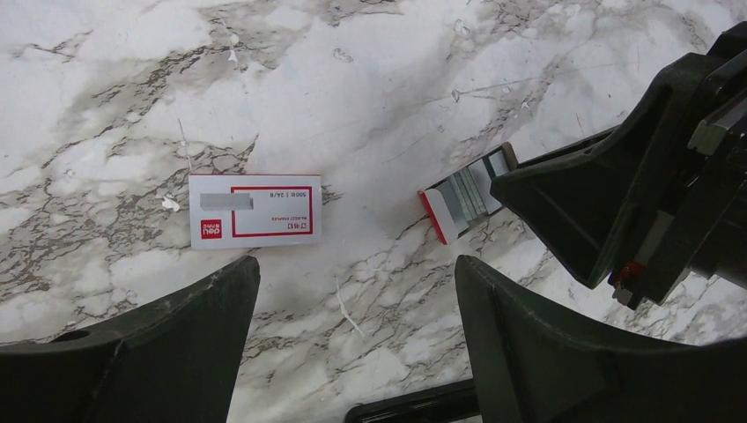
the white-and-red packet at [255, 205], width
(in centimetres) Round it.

4

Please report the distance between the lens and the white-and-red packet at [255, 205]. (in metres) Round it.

0.20

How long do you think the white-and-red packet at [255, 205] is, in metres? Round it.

0.07

